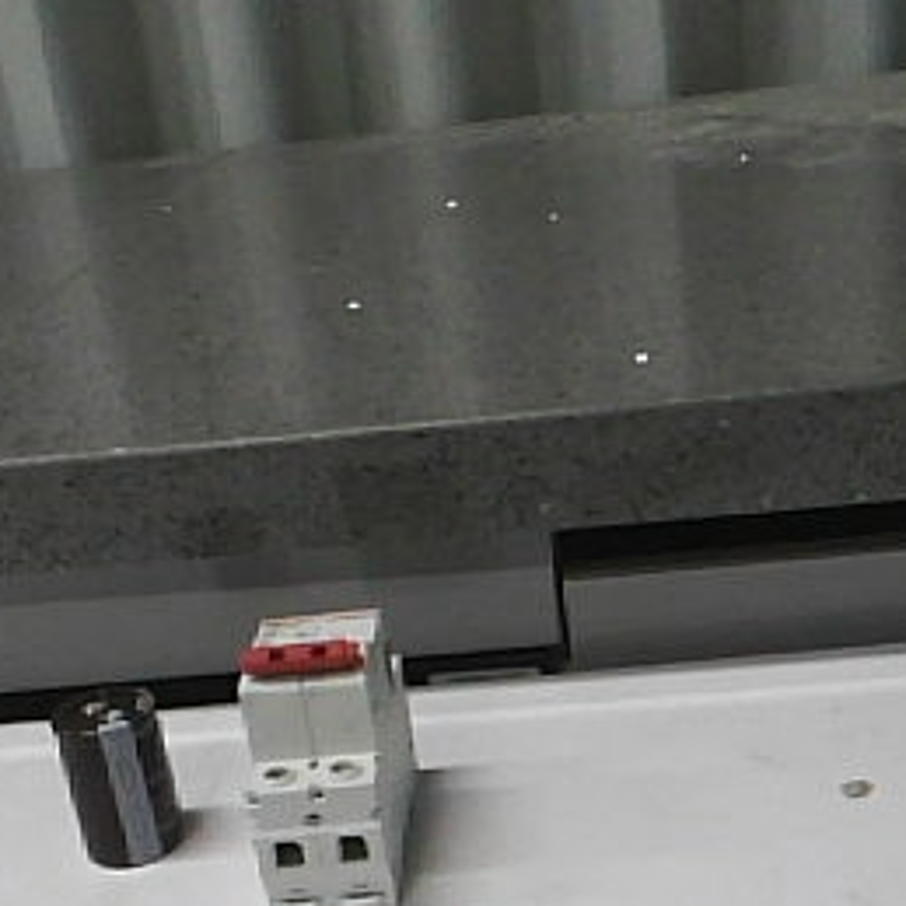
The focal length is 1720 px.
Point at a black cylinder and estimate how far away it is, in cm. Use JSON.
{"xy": [106, 729], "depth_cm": 49.3}
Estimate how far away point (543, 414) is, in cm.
53.9
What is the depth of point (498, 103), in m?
1.077
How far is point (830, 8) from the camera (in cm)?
101.8
